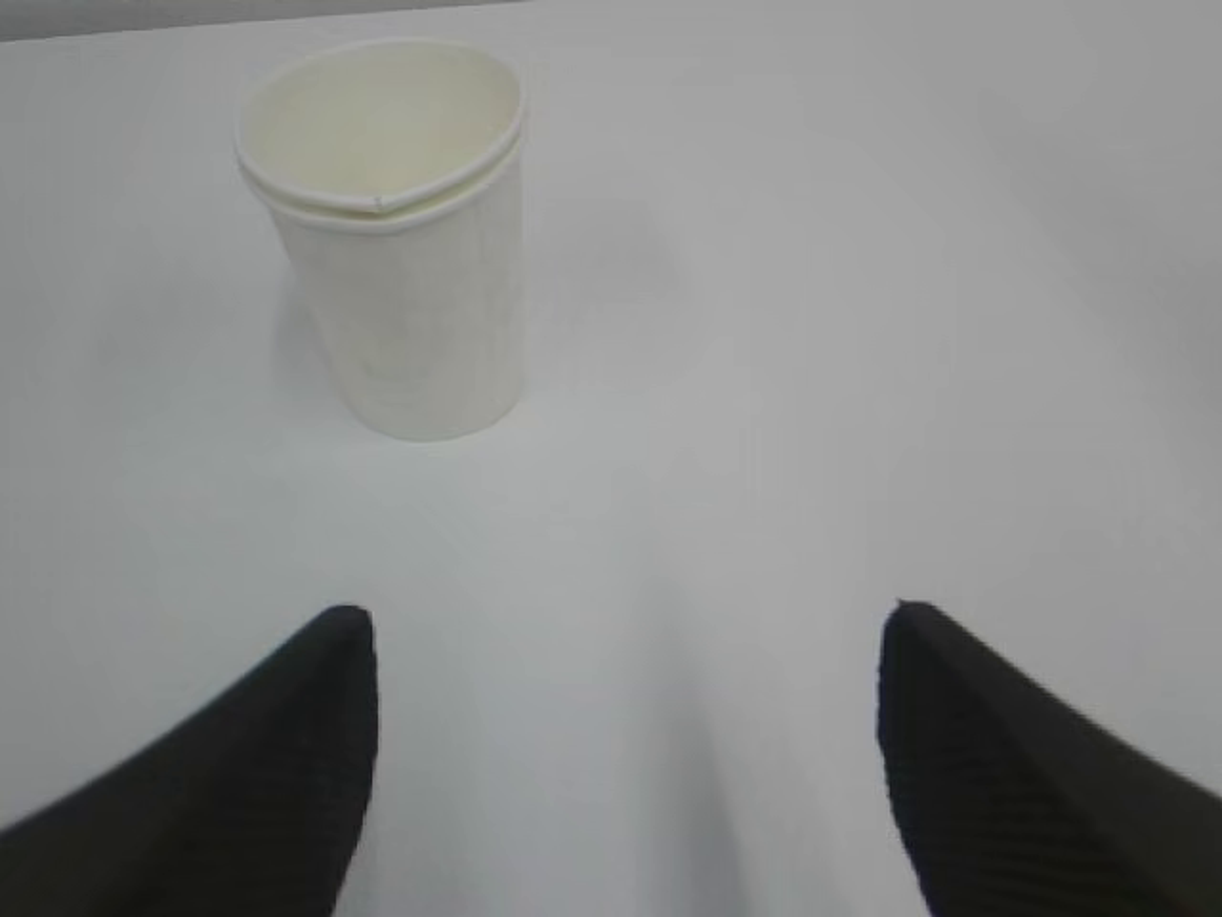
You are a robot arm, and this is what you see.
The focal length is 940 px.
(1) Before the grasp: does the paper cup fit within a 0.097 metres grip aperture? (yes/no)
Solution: yes
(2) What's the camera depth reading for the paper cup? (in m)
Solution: About 0.202 metres from the camera.
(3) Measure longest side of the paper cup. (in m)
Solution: 0.101 metres or so.
